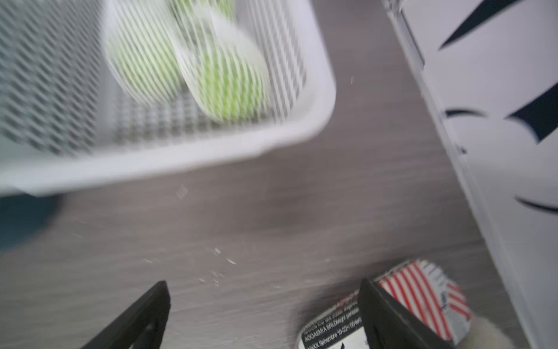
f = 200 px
Between the spot at column 118, row 200 and the striped packet at column 424, row 291, which is nearer the lens? Return JSON.

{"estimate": "striped packet at column 424, row 291"}

Between the spot at column 324, row 184 and the custard apple at column 224, row 84, which is nearer the lens? Return JSON.

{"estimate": "custard apple at column 224, row 84"}

Let me know the depth of the spot at column 284, row 302. Answer in mm. Return JSON.

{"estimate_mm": 193}

How far is the spot at column 418, row 221 from me, looking through this camera in mm? Return JSON.

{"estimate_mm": 228}

how far away is the spot at column 337, row 279 from the camera in this shot
Answer in mm. Return JSON.

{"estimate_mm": 203}

Does the spot at column 90, row 73 lie beyond 100 millimeters of the camera? Return JSON.

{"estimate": true}

The spot at column 284, row 302 and the spot at column 90, row 73: distance in mm? Return JSON.

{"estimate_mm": 320}

What depth does the camera see the spot at column 69, row 228 at in mm? Return JSON.

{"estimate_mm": 197}

